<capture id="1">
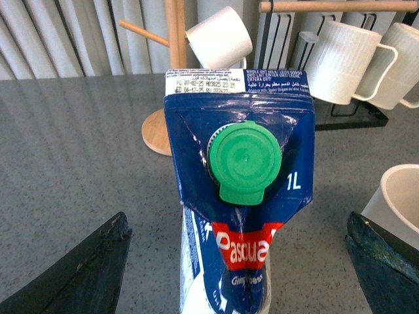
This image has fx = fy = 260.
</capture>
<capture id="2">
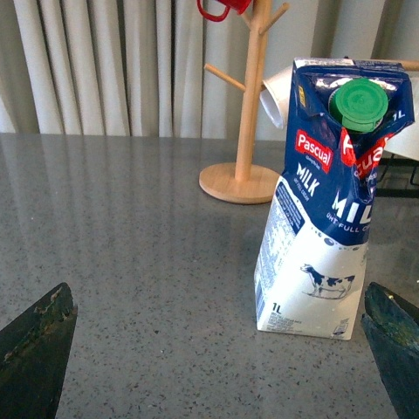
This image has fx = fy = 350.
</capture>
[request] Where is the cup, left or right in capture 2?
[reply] right
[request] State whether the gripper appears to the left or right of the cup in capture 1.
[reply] left
